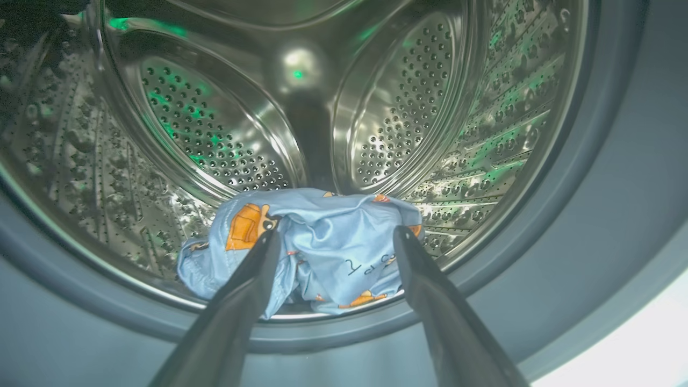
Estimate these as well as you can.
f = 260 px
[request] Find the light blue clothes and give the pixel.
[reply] x=322, y=252
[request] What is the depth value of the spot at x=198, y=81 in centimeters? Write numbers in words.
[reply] thirty-six centimetres
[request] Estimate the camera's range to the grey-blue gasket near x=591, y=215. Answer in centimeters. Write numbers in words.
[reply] twelve centimetres
